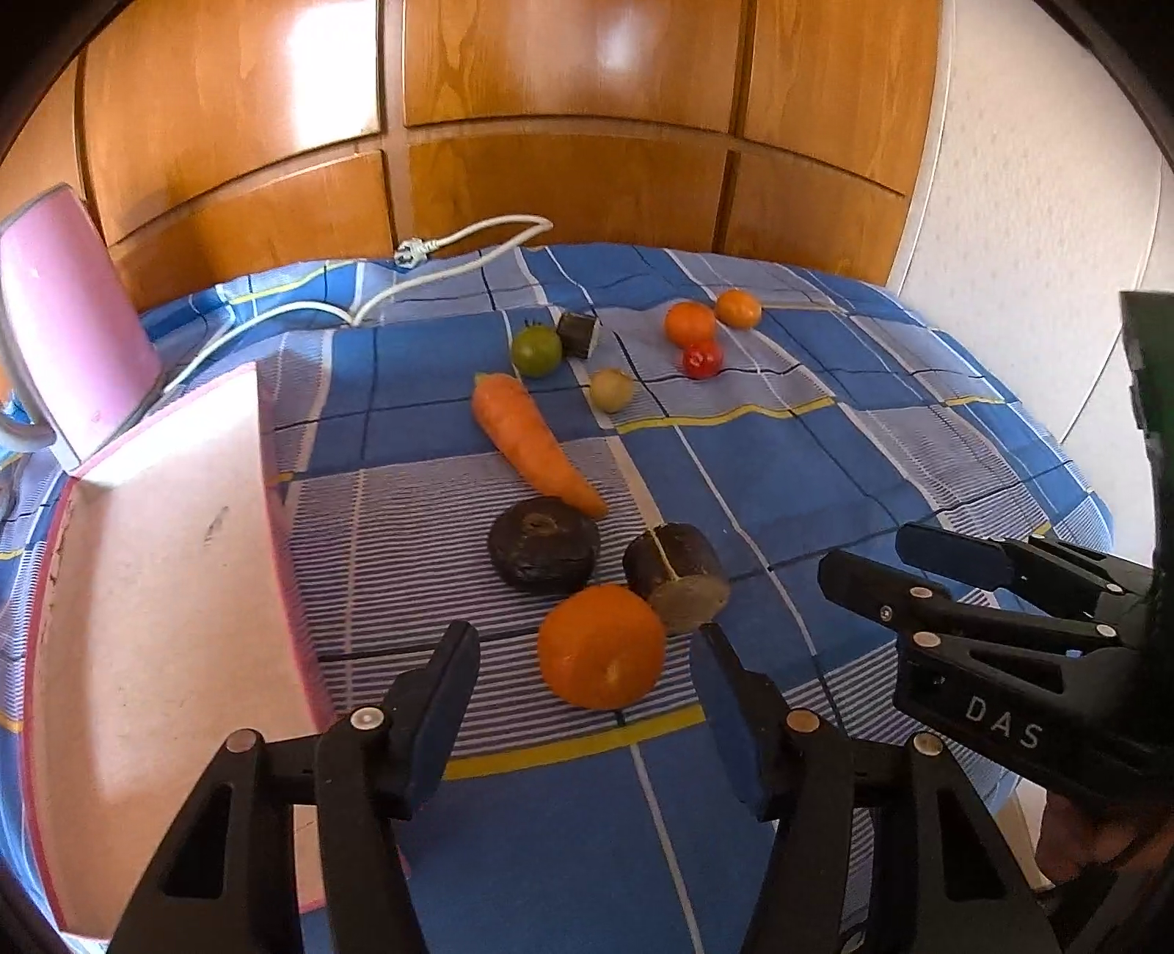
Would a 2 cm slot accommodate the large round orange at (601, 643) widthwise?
no
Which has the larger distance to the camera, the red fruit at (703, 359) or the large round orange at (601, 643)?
red fruit
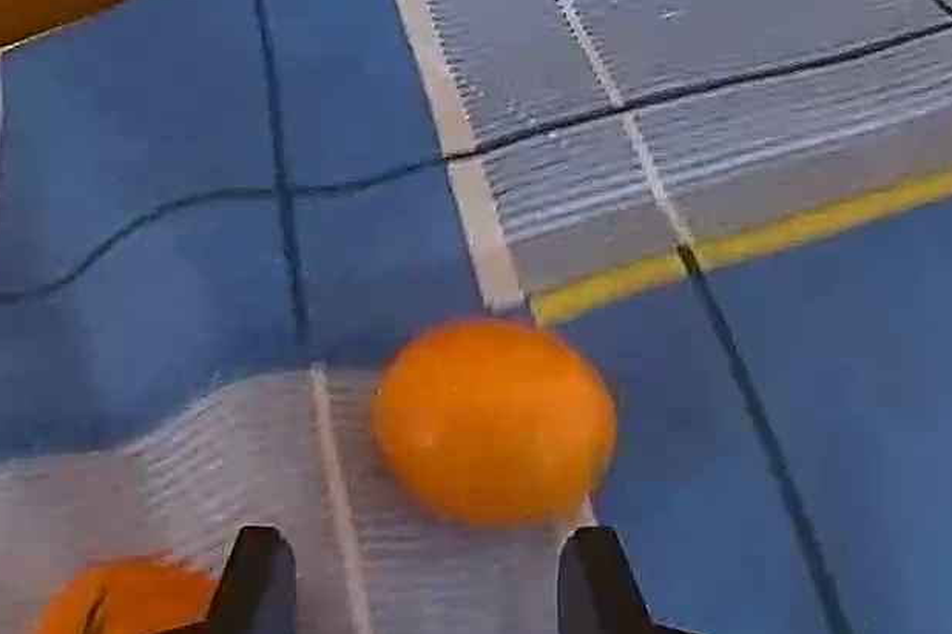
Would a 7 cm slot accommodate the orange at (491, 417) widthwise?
yes
